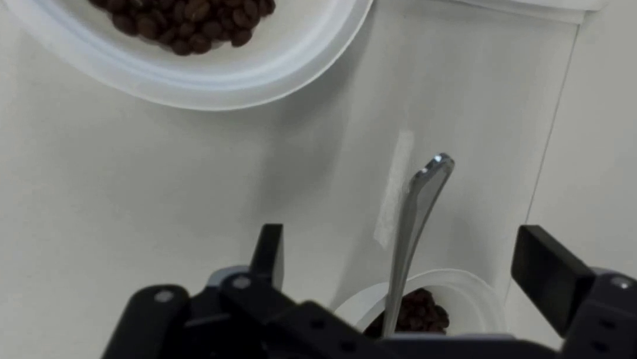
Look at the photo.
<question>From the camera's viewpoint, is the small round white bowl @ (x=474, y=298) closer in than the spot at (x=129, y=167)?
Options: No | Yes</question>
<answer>No</answer>
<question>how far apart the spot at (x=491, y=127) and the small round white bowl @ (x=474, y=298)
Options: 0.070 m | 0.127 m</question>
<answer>0.127 m</answer>
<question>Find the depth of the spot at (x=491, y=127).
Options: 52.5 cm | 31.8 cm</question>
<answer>31.8 cm</answer>
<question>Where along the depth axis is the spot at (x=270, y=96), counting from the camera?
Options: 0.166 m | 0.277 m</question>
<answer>0.166 m</answer>
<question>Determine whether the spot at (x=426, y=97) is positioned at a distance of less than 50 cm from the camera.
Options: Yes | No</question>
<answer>Yes</answer>
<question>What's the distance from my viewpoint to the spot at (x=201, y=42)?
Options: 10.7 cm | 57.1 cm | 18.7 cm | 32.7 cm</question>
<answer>18.7 cm</answer>
